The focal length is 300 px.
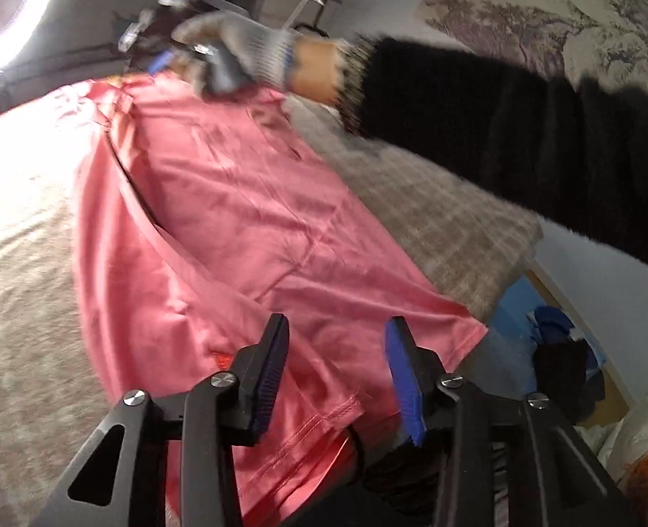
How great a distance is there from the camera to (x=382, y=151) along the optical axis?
0.451 m

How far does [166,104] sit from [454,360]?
458 mm

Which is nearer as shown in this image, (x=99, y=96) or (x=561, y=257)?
(x=99, y=96)

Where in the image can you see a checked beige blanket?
(9, 291)

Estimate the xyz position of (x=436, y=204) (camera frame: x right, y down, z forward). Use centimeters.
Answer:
(16.1, -8.4, 40.5)

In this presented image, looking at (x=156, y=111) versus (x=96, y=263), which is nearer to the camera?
(x=96, y=263)

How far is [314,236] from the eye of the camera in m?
0.273

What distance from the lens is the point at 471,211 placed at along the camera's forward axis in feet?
1.440

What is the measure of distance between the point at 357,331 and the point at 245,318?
0.089m

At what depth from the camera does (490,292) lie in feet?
1.065

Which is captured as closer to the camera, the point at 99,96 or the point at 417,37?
the point at 99,96

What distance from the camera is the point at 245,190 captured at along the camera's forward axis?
27.9 centimetres

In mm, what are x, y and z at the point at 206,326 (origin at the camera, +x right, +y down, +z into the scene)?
(-77, 41, 182)

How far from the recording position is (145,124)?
0.293 meters

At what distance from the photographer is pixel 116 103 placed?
301 millimetres

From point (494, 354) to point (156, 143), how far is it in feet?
2.905

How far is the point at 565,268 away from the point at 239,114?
1318mm

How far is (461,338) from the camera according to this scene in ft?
0.843

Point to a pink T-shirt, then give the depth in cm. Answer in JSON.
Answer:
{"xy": [247, 213], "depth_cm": 26.3}
